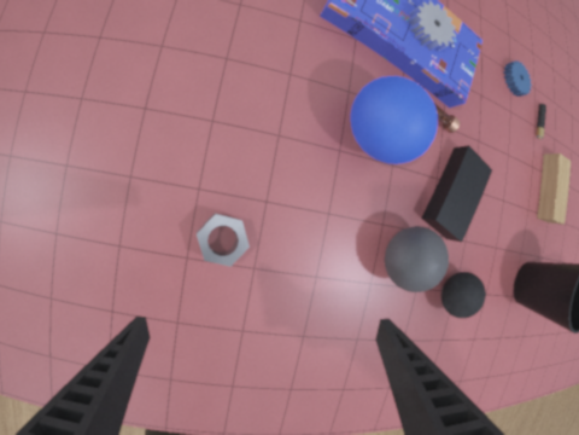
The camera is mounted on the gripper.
<question>Could you check if the gear @ <432, 25> is closer to the camera than 100 millimeters? True or false?</question>
<answer>false</answer>
<question>Of the surface at <536, 170> and the box @ <408, 52>, which has the smaller depth?</question>
<answer>I'd say the box @ <408, 52>.</answer>
<question>Length of the straight line joining the gear @ <432, 25> and the nut @ <232, 251>?</question>
<answer>I get 241 millimeters.</answer>
<question>What depth would a depth sensor at the camera report for the block @ <457, 193>?</question>
<answer>Somewhere near 281 millimeters.</answer>
